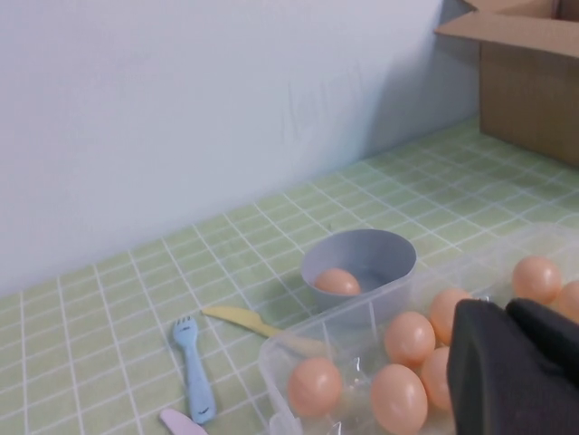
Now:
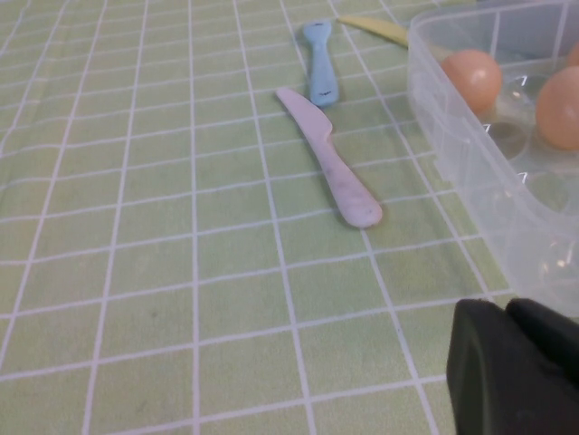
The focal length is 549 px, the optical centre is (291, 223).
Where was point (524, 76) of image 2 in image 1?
[357, 358]
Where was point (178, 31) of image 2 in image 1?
[58, 354]
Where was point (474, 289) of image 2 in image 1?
out of view
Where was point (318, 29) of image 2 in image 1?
[187, 333]
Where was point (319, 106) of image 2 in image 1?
[201, 424]
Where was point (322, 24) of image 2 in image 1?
[189, 328]
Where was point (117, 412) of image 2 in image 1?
out of view
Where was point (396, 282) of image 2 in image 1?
out of view
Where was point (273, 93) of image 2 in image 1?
[158, 416]
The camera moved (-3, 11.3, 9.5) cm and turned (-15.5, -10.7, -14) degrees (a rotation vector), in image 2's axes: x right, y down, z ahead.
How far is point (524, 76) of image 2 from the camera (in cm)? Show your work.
Same point in image 1: (357, 358)
Lens distortion: small
Without the rotation = (357, 358) rotated by (15.5, 10.7, 14) degrees = (443, 234)
Parallax in y = 234 - 76 = 158 px
Pixels from centre = 234 - 223 = 11 px
Depth = (focal length · move down - pixels from centre · move ahead) / parallax = (549 · 11.3 - 11 · 9.5) / 158 = (6203.7 - 104.5) / 158 = 6099.2 / 158 = 38.6 cm
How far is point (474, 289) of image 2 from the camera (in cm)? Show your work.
Same point in image 1: out of view, so can't triangulate
Depth by eye ≈ 27.4 cm
